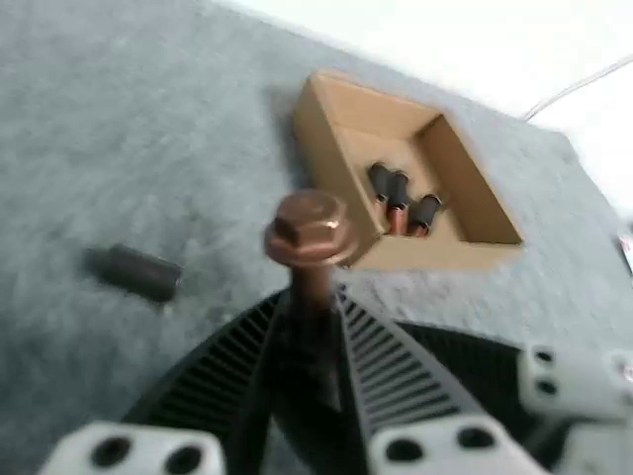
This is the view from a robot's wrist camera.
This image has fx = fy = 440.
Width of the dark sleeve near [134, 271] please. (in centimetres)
~1.8 centimetres
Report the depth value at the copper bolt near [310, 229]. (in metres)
~0.103 metres
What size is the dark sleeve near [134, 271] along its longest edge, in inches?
~1.8 inches
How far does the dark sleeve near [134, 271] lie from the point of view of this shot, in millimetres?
~205 millimetres
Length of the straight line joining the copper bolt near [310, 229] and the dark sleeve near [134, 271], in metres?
~0.132 metres
